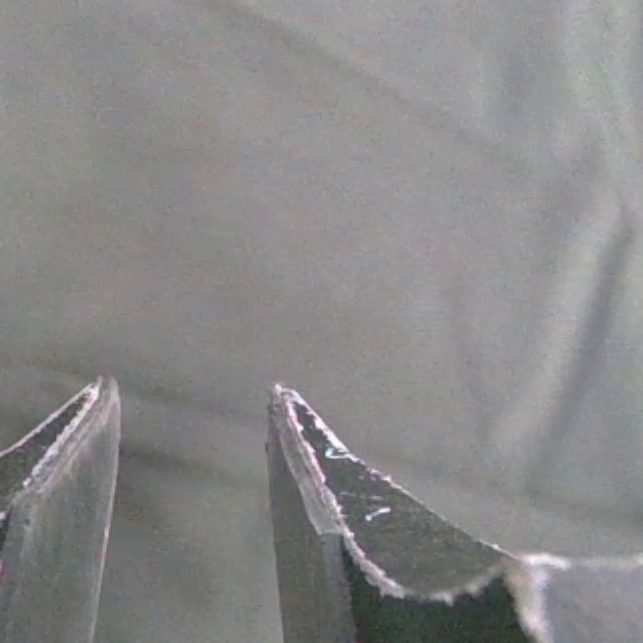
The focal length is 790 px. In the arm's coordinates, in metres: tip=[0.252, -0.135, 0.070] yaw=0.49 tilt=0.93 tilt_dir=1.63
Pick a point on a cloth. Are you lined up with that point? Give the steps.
Cloth: pixel (205, 113)
Going straight down, the gripper lands at: (86, 366)
Offset right in the picture ~ 0.032 m
Offset up in the picture ~ 0.067 m
Picture right, in the arm's axes = (cos(yaw), sin(yaw)) = (cos(0.49), sin(0.49)) = (0.882, 0.471)
Picture up, in the arm's axes = (-sin(yaw), cos(yaw)) = (-0.471, 0.882)
Move = offset right * picture right + offset up * picture up = 0.032 * (0.882, 0.471) + 0.067 * (-0.471, 0.882) = (-0.003, 0.074) m
Goal = tip + move = (0.252, -0.135) + (-0.003, 0.074) = (0.249, -0.061) m
Length of the move = sqrt((-0.003)**2 + 0.074**2) = 0.074 m
Lined up (within 0.02 m)? 0.074 >= 0.02, so no
